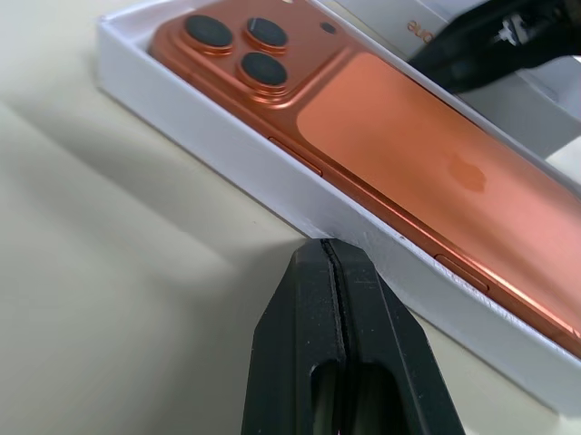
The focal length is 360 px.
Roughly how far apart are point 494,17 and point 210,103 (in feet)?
0.443

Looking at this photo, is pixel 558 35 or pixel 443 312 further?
pixel 558 35

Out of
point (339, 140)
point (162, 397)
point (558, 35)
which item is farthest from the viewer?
point (558, 35)

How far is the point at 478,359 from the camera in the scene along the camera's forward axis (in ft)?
0.348

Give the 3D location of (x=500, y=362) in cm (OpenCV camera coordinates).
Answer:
(6.1, 4.2, 10.2)

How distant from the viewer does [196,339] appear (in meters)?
0.082

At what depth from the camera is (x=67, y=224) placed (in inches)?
3.38

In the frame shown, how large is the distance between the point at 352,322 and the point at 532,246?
0.076 m

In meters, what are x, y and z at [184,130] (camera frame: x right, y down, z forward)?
(-0.030, -0.025, 0.100)

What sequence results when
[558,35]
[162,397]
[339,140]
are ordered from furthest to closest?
1. [558,35]
2. [339,140]
3. [162,397]

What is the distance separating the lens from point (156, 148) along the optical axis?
0.106 metres

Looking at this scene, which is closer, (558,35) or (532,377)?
(532,377)

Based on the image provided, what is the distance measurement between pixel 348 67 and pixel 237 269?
80 millimetres

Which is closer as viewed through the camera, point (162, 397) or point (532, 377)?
point (162, 397)

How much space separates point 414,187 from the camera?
9.8 cm

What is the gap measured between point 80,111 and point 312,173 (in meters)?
0.072

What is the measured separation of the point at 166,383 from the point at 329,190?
58 millimetres

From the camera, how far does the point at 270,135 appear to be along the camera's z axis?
3.65 inches

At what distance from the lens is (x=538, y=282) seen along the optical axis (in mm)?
96

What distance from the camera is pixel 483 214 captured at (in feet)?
0.341

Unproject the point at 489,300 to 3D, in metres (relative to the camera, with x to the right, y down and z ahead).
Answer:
(0.052, 0.021, 0.091)

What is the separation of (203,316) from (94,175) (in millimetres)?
48

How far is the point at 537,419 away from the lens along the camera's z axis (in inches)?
4.13
